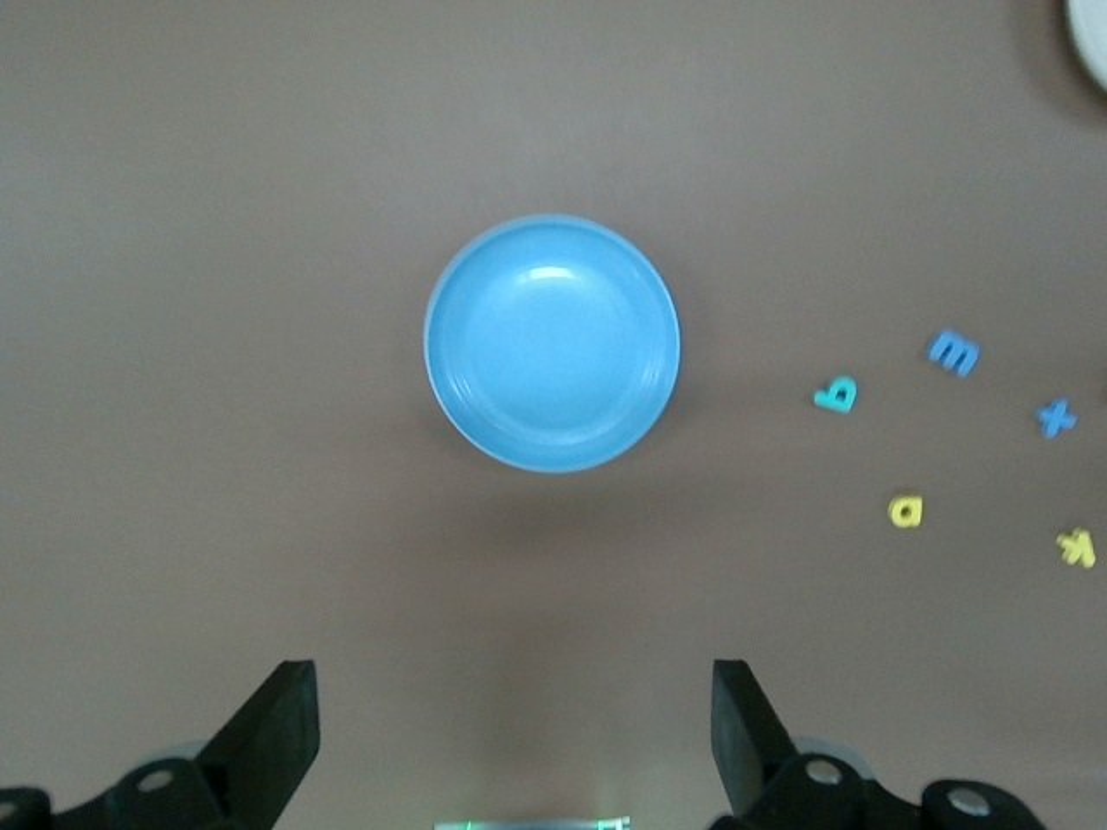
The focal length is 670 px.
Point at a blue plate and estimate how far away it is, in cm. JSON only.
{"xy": [554, 343], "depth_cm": 53.7}
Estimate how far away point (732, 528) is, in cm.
57.6
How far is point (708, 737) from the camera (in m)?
0.627
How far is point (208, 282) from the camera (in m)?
0.538
